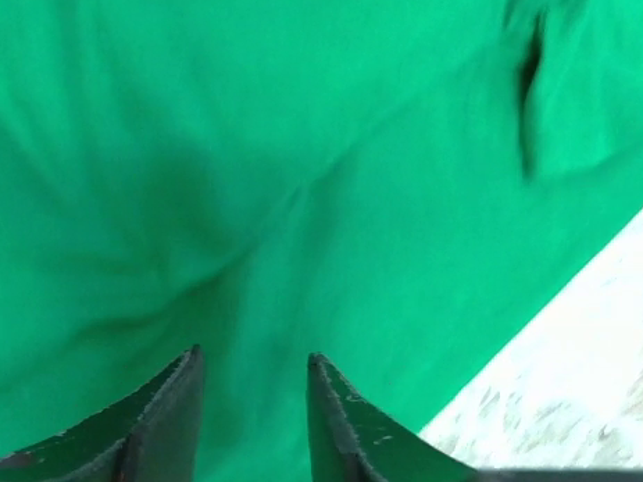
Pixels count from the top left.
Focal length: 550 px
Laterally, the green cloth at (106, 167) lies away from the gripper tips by 4.0 centimeters to the left.
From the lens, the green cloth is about 14.6 centimeters away.
